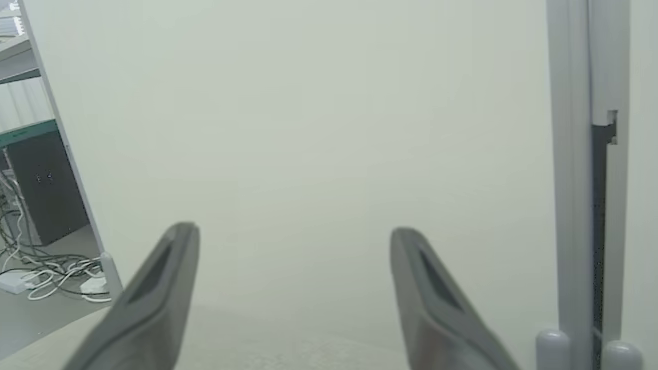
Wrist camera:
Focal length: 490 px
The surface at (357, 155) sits 68.1 centimetres from the camera.
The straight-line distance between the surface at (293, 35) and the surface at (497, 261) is 39.7 centimetres.
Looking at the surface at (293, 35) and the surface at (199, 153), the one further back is the surface at (199, 153).
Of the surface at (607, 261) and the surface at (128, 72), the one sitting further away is the surface at (128, 72).
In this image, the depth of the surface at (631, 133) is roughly 49.6 centimetres.
